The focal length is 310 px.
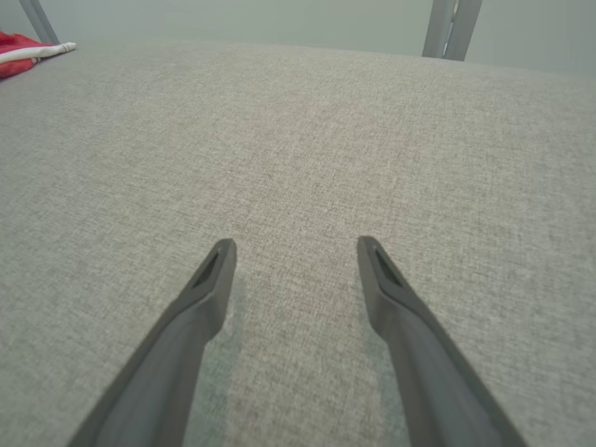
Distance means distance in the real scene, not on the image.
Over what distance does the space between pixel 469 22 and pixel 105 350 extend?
0.65 metres

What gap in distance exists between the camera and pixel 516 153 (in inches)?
6.35

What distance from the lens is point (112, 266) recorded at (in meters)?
0.13

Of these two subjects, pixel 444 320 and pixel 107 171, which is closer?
pixel 444 320

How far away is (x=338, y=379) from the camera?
9.5 cm

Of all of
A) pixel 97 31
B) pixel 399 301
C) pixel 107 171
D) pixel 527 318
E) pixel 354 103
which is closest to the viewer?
pixel 399 301

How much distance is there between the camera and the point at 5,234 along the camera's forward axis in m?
0.14

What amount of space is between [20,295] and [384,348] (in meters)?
0.15

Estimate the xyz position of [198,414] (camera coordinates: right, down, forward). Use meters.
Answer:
(-0.030, 0.058, 0.091)

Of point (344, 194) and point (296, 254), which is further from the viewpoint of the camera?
point (344, 194)

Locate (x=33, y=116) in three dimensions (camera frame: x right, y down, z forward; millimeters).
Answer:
(-207, -84, 225)

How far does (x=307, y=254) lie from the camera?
0.408 ft

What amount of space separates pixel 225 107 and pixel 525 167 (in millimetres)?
181

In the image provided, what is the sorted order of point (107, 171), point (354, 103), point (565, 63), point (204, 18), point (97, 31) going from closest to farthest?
point (107, 171)
point (354, 103)
point (565, 63)
point (204, 18)
point (97, 31)

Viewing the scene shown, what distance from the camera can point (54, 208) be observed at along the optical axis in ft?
0.50

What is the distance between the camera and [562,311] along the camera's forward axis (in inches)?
4.11

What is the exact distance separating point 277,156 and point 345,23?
522 mm

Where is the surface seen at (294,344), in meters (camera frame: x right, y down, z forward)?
(-0.001, 0.041, 0.102)

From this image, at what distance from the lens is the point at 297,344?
0.10 m

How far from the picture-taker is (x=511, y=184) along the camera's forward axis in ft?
0.48

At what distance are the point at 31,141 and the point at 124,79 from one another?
0.10m

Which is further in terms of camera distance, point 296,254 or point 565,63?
point 565,63

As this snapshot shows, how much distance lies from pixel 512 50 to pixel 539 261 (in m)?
0.56
